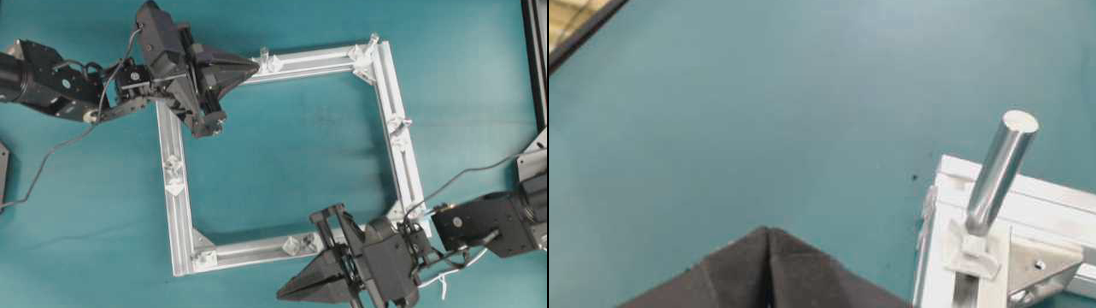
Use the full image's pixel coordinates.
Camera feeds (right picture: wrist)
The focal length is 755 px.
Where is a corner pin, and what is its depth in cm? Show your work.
Location: (999, 175)
Edges: (982, 166), (1013, 180)
Size in pixels = √((1013 − 982)² + (180 − 166)²) = 34 px
Actual size ≈ 1.1 cm
Depth = focal length × actual size / size in pixels = 755 × 1.1 / 34 = 24.4 cm
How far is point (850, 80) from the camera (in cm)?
38.4
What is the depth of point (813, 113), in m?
0.363
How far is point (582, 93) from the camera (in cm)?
35.2
